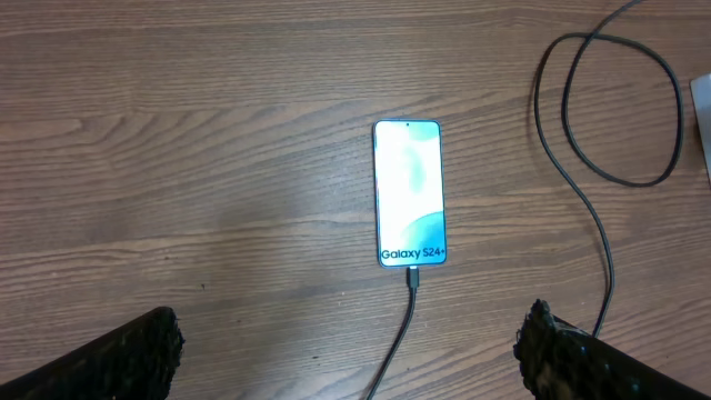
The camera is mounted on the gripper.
[INFO] the phone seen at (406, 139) L-R distance from jaws: 5.4 cm right
[INFO] approach-axis distance from the gripper tips to the phone: 31.7 cm
